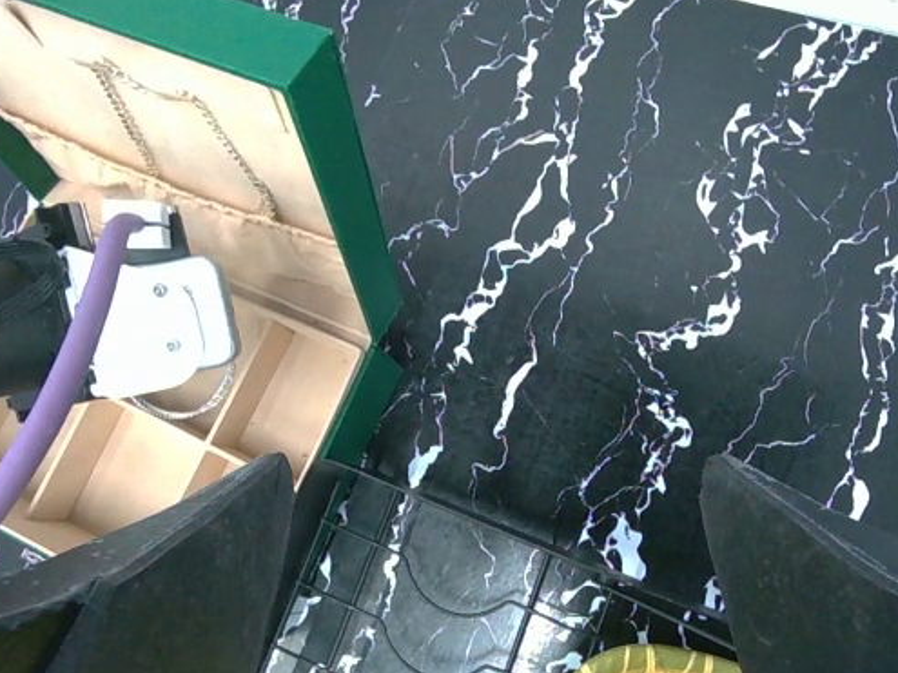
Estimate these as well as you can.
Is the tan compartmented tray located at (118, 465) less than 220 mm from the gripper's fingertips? No
